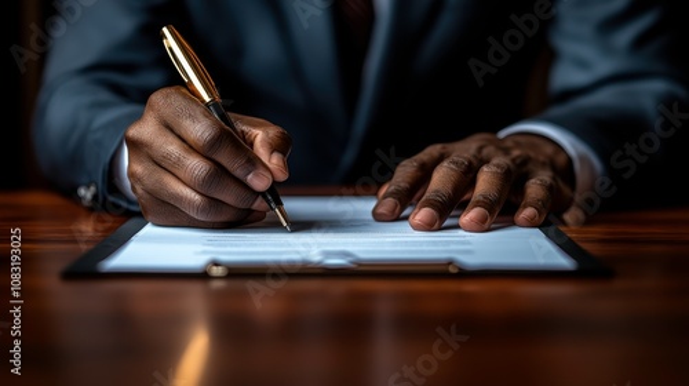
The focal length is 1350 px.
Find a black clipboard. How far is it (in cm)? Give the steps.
Location: (228, 270)
Endpoints: (66, 266), (612, 270)
Apparent size = √((612 − 66)² + (270 − 266)²) = 546 px
Physical size ≈ 29.8 cm
Distance from the camera = focal length × physical size / apparent size = 1350 × 29.8 / 546 = 73.7 cm
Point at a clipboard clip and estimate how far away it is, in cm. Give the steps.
Location: (341, 266)
Endpoints: (206, 269), (462, 269)
Apparent size = 462 − 206 = 256 px
Physical size ≈ 13.4 cm
Distance from the camera = focal length × physical size / apparent size = 1350 × 13.4 / 256 = 70.7 cm
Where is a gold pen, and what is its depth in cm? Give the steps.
Location: (210, 99)
Endpoints: (163, 28), (290, 229)
Apparent size = √((290 − 163)² + (229 − 28)²) = 238 px
Physical size ≈ 14.6 cm
Distance from the camera = focal length × physical size / apparent size = 1350 × 14.6 / 238 = 82.8 cm
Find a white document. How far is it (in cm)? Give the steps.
Location: (334, 246)
Endpoints: (98, 266), (557, 246)
Apparent size = √((557 − 98)² + (266 − 246)²) = 459 px
Physical size ≈ 25.7 cm
Distance from the camera = focal length × physical size / apparent size = 1350 × 25.7 / 459 = 75.6 cm
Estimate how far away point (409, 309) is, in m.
0.649
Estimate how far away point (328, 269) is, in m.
0.710
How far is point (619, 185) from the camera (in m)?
0.995
